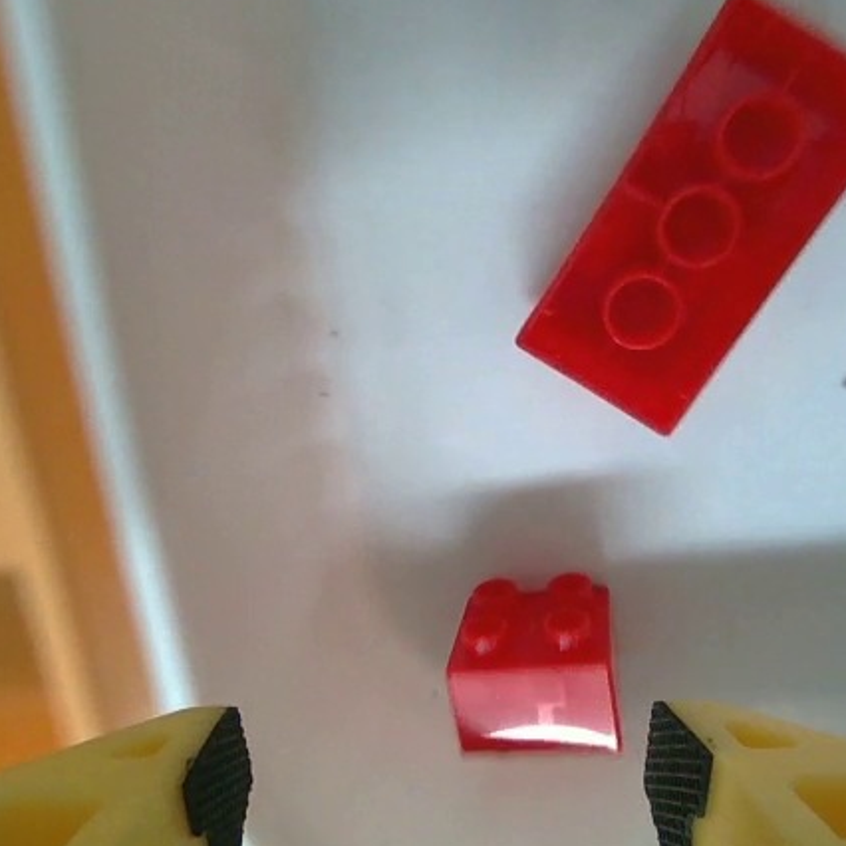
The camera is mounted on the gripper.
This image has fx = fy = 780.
If the gripper slid straight sideways into the red plastic brick seen at (x=771, y=122), which side of the red plastic brick seen at (x=771, y=122), as the camera sees it, would not take the hit, left or right?
Answer: right
After mirroring the image top-to-bottom, is the red plastic brick seen at (x=771, y=122) on the left or right side?
Answer: right
